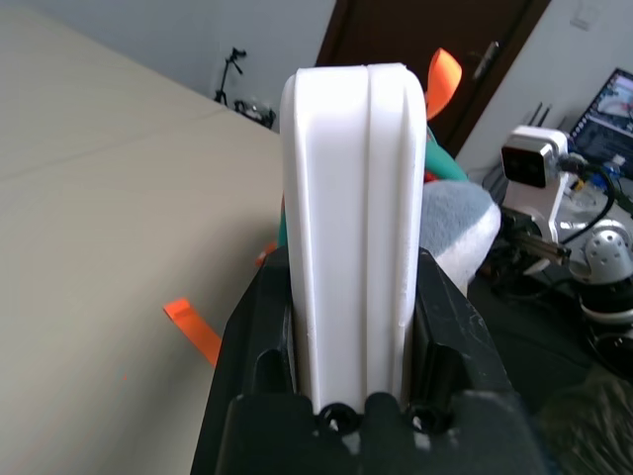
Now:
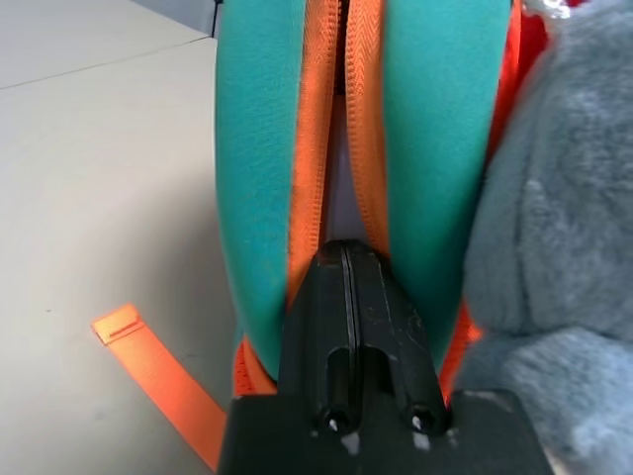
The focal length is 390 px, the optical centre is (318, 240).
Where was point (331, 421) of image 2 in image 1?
on the gripper
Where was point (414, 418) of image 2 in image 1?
on the gripper
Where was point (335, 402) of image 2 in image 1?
on the gripper
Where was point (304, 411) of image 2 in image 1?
on the gripper
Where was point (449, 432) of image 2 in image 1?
on the gripper
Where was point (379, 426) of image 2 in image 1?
on the gripper
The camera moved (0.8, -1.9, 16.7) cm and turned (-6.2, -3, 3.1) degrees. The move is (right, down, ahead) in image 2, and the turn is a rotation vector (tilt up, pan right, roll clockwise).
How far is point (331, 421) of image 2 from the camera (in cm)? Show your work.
Match in image 1: it moves with the camera, so can't triangulate
Estimated depth ≈ 6.4 cm
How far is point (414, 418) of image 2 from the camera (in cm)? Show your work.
Match in image 1: it moves with the camera, so can't triangulate
Estimated depth ≈ 6.6 cm
